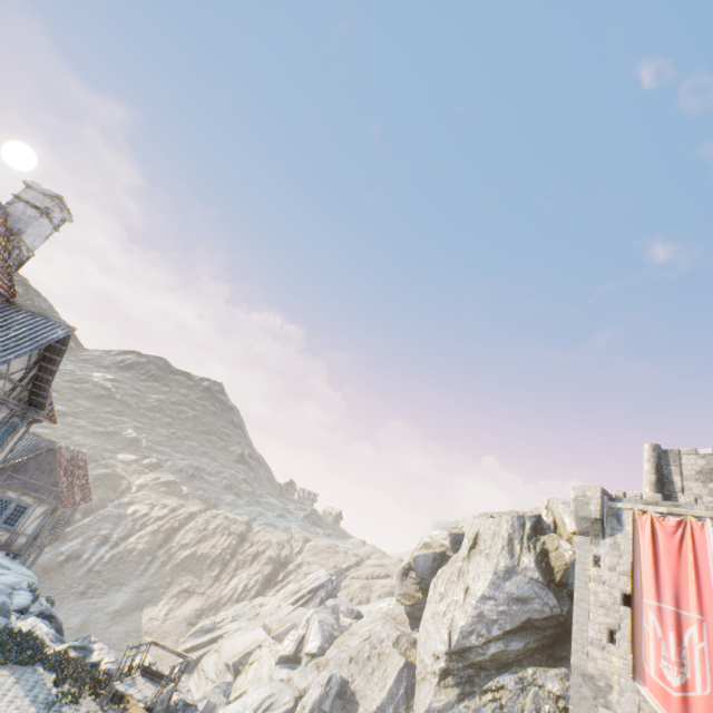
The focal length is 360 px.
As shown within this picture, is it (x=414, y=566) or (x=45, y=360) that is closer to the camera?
(x=45, y=360)

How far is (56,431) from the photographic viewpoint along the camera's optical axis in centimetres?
6256

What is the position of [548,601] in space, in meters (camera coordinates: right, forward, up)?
(11.99, 22.25, -15.26)

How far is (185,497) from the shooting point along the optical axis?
2579 inches

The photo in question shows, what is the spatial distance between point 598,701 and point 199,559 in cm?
4778

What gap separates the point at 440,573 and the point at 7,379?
1268 inches

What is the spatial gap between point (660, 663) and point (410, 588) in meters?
21.5

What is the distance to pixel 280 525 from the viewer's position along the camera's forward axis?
74.1 metres

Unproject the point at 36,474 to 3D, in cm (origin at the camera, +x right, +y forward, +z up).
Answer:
(-1971, 2194, -723)

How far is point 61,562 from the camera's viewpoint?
39219mm

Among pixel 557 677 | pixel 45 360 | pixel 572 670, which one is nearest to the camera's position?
pixel 45 360

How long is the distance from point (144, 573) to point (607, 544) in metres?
49.2

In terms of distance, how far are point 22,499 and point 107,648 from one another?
1335 cm

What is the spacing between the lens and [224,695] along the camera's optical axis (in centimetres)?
2912

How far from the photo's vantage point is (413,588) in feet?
111

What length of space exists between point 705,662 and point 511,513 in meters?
17.2

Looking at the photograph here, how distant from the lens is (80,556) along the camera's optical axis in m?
41.1

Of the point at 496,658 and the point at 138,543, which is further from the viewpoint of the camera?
the point at 138,543

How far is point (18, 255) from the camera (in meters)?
14.1

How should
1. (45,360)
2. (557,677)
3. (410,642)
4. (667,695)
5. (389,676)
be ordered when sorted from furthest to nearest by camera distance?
(410,642)
(389,676)
(557,677)
(667,695)
(45,360)

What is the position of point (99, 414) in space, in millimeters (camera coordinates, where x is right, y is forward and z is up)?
(-57355, 79625, -13063)

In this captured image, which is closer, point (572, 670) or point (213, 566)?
point (572, 670)

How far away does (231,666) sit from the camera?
105 ft
